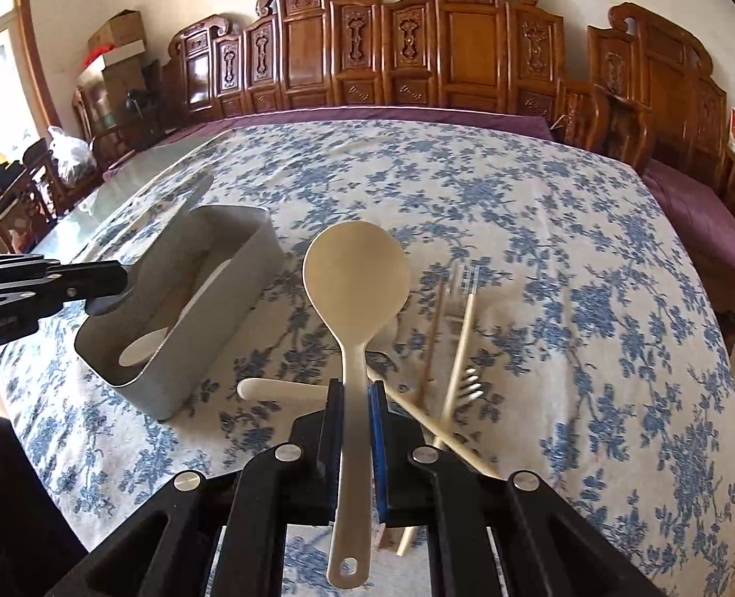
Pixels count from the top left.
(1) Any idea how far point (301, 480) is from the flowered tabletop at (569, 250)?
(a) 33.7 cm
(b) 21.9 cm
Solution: a
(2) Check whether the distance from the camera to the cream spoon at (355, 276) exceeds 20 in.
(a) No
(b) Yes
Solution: a
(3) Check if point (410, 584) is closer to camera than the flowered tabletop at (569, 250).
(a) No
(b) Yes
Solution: b
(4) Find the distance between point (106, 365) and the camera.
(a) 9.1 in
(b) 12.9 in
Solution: a
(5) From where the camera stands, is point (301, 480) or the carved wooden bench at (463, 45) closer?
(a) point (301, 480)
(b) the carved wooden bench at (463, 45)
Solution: a
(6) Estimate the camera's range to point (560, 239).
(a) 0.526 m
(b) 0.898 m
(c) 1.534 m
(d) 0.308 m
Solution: d
